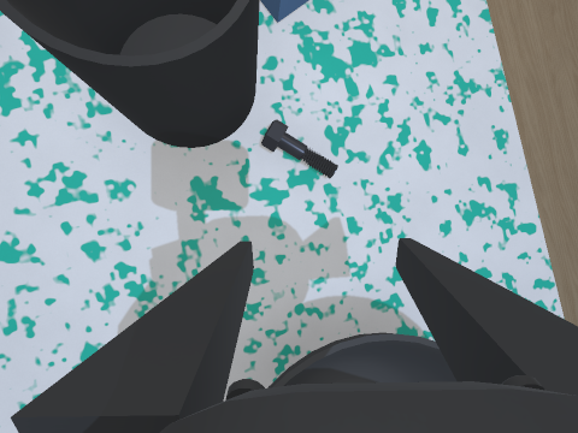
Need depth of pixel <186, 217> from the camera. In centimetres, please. 16.8 cm
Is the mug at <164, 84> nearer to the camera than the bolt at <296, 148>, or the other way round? the mug
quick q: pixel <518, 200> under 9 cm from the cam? no
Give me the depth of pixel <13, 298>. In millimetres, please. 156 mm
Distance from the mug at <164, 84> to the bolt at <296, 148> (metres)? 0.084 m
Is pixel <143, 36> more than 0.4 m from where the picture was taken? no
